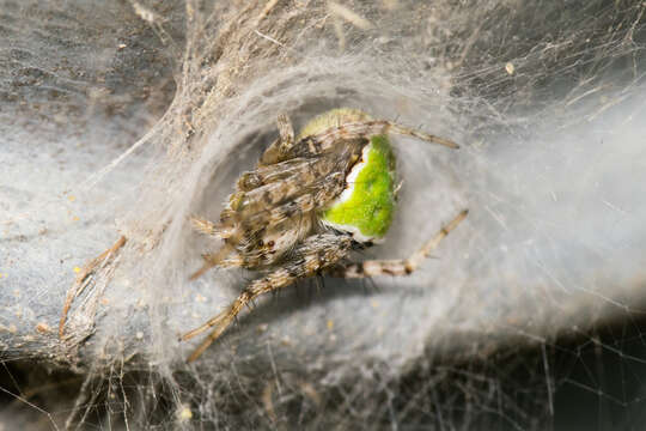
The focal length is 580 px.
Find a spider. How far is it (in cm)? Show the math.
Pixel: (312, 208)
Opposite edges: (181, 338), (420, 132)
Apparent size = sqrt((420 - 181)**2 + (338 - 132)**2) = 316 px
True size ~ 1.5 cm
Depth = focal length * true size / apparent size = 580 * 1.5 / 316 = 2.8 cm
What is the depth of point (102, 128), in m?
0.02
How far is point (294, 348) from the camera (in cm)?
3.1
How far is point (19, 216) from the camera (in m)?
0.02
